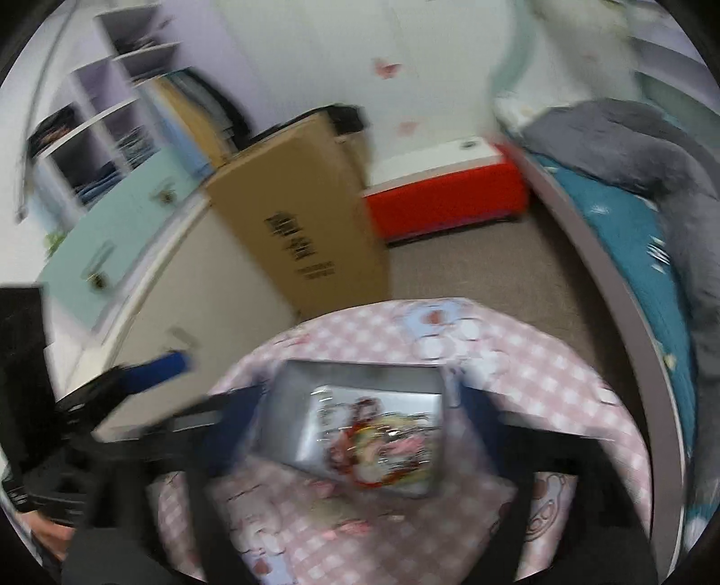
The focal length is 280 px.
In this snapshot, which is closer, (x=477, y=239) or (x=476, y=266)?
(x=476, y=266)

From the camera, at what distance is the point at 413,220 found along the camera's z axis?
1292 mm

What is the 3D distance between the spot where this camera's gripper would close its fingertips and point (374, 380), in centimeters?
10.7

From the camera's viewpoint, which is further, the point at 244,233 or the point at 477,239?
the point at 477,239

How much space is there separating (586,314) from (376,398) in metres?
1.032

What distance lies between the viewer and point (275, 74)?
1.032 meters

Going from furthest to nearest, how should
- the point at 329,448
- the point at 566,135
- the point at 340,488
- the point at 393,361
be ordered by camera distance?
the point at 566,135, the point at 393,361, the point at 329,448, the point at 340,488

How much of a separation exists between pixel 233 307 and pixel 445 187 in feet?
3.326

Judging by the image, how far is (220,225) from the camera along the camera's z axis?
940mm

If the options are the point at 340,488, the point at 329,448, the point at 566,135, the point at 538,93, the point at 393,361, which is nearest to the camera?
the point at 340,488

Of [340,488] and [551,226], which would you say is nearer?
[340,488]

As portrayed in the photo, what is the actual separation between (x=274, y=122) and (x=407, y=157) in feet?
2.359

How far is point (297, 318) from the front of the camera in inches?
53.02

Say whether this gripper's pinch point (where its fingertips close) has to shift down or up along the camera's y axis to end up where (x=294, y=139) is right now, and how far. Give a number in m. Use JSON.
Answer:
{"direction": "up", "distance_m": 0.475}

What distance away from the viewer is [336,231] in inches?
37.99

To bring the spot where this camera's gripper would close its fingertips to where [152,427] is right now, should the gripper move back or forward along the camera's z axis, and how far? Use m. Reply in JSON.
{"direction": "back", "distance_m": 0.045}

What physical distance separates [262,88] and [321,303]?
1136mm

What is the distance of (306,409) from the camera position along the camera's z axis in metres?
0.257

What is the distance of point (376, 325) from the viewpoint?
0.309 metres

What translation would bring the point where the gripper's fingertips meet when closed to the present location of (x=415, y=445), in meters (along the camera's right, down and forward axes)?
(0.045, 0.090, 0.074)

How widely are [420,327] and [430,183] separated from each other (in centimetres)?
103.0

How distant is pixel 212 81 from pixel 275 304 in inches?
47.79

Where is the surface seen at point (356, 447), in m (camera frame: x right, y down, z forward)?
(-0.002, 0.137, 0.220)

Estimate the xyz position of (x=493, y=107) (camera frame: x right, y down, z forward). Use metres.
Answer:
(0.701, -0.966, 1.084)

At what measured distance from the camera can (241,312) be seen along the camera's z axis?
3.252 ft

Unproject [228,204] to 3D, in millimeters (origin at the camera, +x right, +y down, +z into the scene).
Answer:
(-461, -314, 872)

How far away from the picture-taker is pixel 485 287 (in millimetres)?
1106
